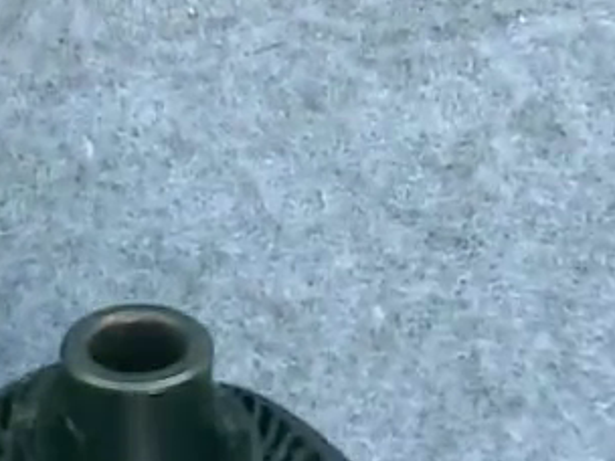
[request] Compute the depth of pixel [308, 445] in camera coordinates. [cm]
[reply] about 11.0 cm
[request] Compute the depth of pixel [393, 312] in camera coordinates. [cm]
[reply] about 17.4 cm
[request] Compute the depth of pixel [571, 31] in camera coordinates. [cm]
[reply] about 18.7 cm
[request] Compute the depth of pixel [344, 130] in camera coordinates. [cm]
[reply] about 18.2 cm
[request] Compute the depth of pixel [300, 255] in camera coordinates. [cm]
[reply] about 17.6 cm
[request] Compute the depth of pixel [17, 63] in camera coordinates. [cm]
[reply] about 18.5 cm
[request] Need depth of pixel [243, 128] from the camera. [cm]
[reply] about 18.2 cm
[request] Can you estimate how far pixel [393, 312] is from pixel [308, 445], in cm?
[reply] about 6.7 cm
